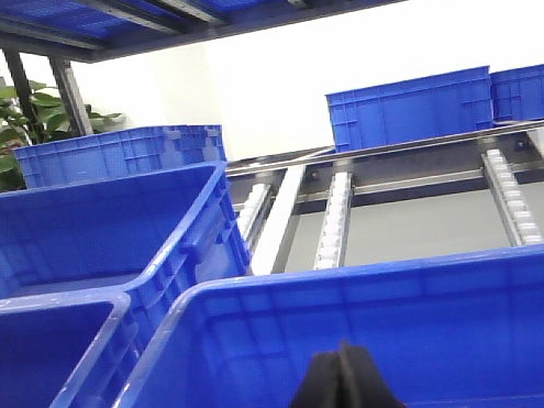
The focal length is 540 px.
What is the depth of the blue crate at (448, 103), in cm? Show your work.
True size ≈ 38.8 cm
Edges: (332, 123), (490, 96)
Apparent size = √((490 - 332)² + (123 - 96)²) = 160 px
Distance = focal length × true size / apparent size = 540 × 38.8 / 160 = 130.9 cm
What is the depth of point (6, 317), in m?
0.502
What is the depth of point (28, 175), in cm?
168.4
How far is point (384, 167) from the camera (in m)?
1.068
